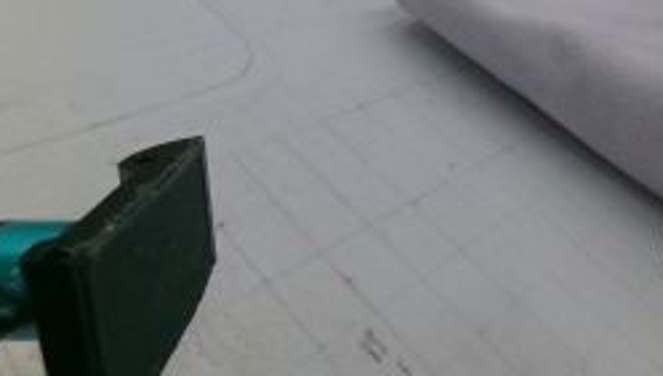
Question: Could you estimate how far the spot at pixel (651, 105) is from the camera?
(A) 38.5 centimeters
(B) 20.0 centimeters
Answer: (B) 20.0 centimeters

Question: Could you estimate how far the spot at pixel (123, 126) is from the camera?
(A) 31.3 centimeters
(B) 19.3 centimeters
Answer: (B) 19.3 centimeters

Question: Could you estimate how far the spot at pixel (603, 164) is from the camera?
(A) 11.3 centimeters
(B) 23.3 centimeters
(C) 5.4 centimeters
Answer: (B) 23.3 centimeters

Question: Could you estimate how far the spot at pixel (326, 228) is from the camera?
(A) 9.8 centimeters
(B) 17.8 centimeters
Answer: (B) 17.8 centimeters

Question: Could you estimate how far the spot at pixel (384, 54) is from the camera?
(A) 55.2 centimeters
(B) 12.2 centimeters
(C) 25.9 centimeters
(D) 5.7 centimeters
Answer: (C) 25.9 centimeters

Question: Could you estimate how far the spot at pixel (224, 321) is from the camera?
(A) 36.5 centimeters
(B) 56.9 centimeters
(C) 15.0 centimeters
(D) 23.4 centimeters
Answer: (C) 15.0 centimeters

